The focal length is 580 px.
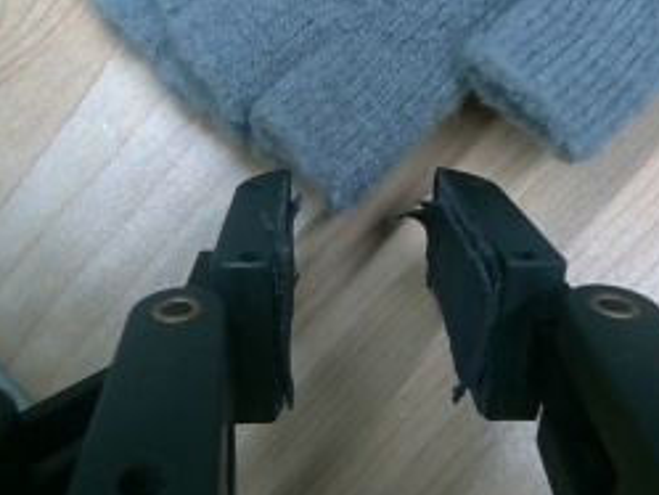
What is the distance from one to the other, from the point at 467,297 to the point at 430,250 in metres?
0.027

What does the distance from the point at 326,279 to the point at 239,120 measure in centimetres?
3.5

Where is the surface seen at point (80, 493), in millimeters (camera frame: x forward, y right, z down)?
(49, -21, 21)

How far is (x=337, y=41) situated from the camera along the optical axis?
0.343 feet

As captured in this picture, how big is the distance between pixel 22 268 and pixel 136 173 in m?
0.029

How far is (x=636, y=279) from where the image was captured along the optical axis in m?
0.111

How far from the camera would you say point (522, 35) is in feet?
0.323

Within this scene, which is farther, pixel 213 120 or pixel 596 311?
pixel 213 120

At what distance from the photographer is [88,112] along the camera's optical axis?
121 millimetres

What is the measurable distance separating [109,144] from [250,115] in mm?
36

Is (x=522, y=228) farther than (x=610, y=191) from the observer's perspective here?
No

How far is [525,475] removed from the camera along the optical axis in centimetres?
10.4

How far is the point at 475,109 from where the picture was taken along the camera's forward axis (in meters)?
0.119

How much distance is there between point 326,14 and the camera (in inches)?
4.18

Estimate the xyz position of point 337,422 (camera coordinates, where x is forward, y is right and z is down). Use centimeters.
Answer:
(10.7, 0.1, 3.2)

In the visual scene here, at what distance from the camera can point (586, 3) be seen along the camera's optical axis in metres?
0.101
